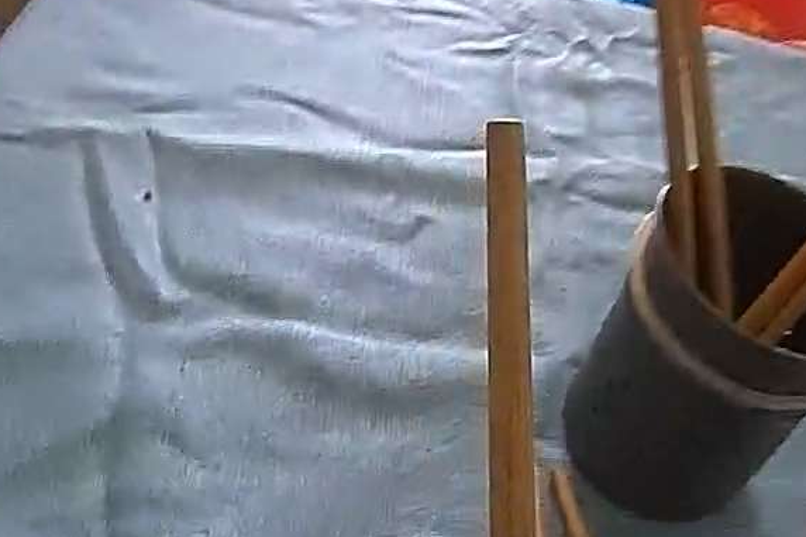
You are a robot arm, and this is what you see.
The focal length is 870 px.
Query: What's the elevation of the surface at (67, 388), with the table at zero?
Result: Approx. 0 mm.
